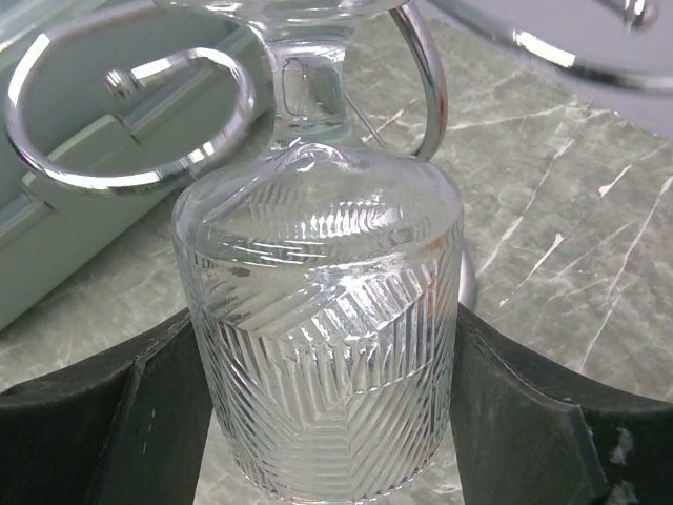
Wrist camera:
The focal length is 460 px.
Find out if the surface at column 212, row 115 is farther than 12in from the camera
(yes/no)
Yes.
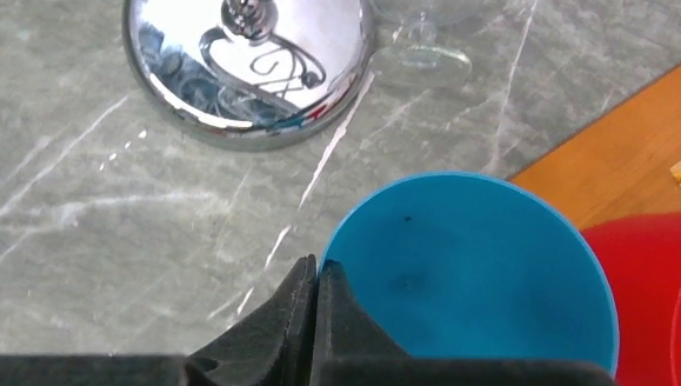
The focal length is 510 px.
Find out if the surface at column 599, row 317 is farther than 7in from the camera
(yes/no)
No.
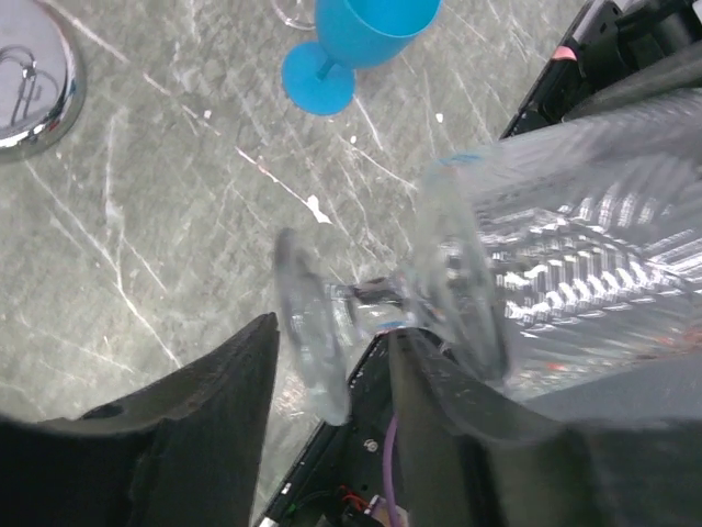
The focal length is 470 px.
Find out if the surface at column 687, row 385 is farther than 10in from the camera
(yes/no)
Yes.
